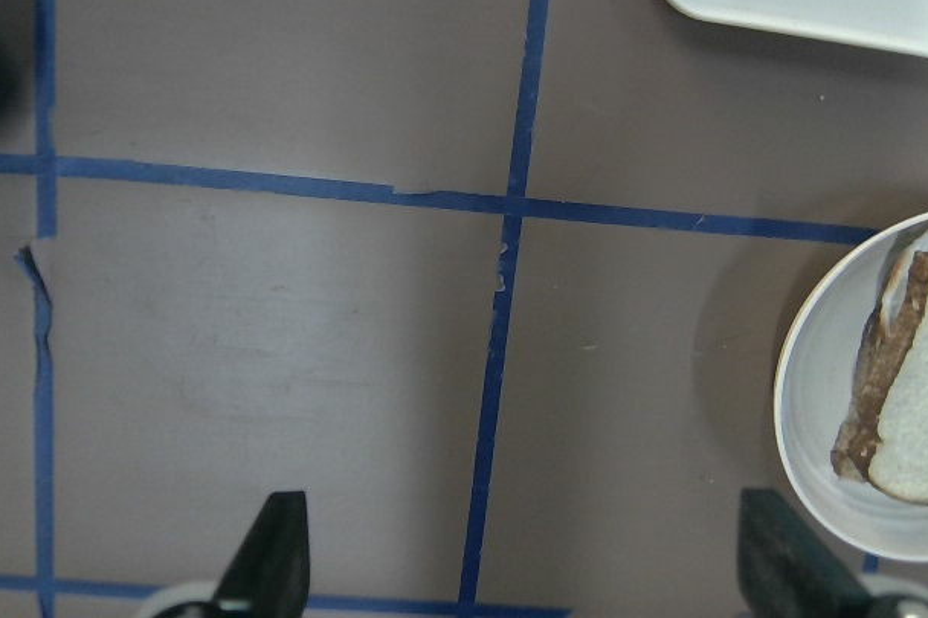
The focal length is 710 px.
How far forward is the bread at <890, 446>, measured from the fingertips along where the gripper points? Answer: Approximately 21.0 cm.
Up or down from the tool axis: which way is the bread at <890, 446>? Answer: Down.
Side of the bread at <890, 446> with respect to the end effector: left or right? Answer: Right.
